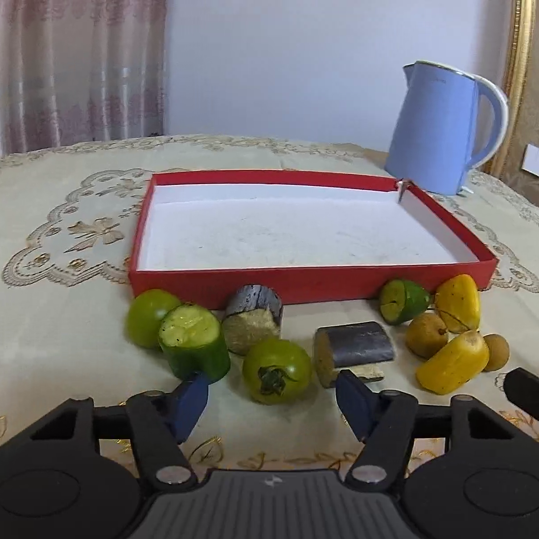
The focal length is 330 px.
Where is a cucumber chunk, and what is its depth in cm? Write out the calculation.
Location: (194, 343)
Edges: (163, 353), (223, 336)
Apparent size = √((223 − 163)² + (353 − 336)²) = 62 px
True size ≈ 3.0 cm
Depth = focal length × true size ÷ apparent size = 330 × 3.0 ÷ 62 = 16.0 cm
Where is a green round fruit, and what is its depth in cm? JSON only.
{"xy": [148, 317], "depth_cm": 17.2}
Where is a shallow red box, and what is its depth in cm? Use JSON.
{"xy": [311, 283], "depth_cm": 22.7}
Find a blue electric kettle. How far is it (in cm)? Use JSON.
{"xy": [440, 129], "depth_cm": 45.3}
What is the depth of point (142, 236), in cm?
24.5
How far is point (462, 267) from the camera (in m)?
0.244
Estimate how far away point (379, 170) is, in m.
0.553
